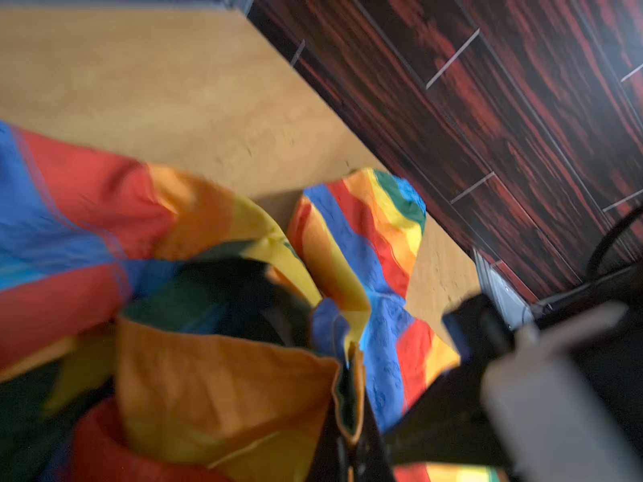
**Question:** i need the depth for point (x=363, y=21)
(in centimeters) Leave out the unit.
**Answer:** 48.8

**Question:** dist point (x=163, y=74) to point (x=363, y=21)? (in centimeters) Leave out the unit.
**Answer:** 37.3

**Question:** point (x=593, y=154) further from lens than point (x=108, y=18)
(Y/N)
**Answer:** Y.

